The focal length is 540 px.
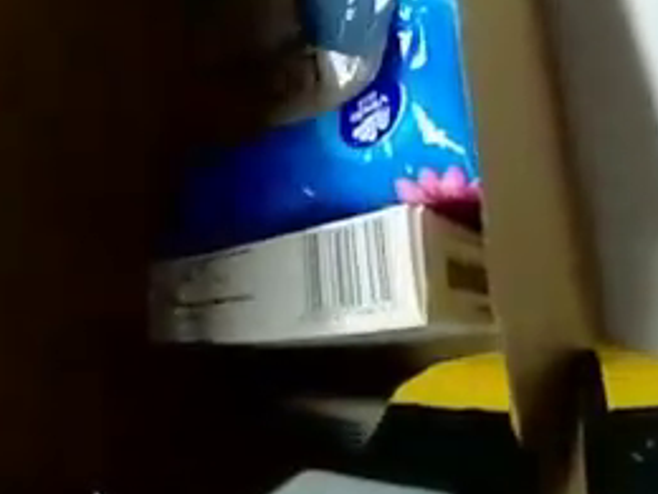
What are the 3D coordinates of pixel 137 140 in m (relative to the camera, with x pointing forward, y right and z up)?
(0.207, -0.081, 0.037)

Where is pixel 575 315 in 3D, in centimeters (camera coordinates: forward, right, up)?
(12.5, 6.1, -1.9)

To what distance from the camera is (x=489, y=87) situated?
104 millimetres

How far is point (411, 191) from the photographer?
0.14 m

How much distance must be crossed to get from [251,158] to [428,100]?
0.07 meters

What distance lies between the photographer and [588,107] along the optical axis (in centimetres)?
15.7

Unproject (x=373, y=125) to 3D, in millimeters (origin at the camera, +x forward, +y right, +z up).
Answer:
(145, 12, 33)

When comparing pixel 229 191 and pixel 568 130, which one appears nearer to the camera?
pixel 568 130

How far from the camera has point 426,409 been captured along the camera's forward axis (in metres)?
0.09

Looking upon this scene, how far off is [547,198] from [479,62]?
4.4 cm

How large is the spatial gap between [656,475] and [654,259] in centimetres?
9.8

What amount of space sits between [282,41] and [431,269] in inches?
3.79

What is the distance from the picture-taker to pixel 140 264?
20.1cm

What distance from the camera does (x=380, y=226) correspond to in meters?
0.13

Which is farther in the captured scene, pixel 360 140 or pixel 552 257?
pixel 360 140

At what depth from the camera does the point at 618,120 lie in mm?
149

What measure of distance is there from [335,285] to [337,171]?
34mm

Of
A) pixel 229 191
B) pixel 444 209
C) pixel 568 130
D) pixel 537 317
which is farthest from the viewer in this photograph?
pixel 229 191

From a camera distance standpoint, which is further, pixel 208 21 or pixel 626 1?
pixel 208 21

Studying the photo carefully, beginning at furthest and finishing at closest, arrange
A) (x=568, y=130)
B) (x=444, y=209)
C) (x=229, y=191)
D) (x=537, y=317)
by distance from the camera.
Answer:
(x=229, y=191), (x=568, y=130), (x=444, y=209), (x=537, y=317)

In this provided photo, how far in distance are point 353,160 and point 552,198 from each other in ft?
0.18

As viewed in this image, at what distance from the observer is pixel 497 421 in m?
0.08

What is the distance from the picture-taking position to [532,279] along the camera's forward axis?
0.10 m
